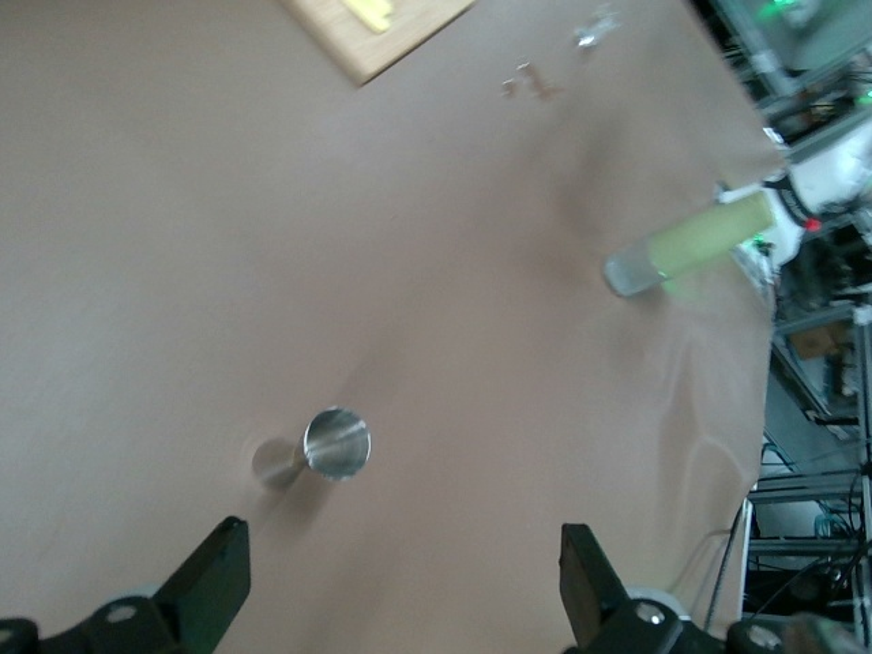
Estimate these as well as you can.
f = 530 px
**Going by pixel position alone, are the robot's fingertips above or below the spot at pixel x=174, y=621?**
In the photo, the robot's fingertips are above the spot at pixel x=174, y=621.

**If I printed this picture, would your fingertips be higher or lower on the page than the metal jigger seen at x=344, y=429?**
The fingertips are lower in the picture.

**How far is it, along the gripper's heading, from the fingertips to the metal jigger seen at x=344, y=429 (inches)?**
Looks like 7.7 in.

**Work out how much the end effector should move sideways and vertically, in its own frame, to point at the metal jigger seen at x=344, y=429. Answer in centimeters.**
Go 5.6 cm to the left and 2.2 cm down.

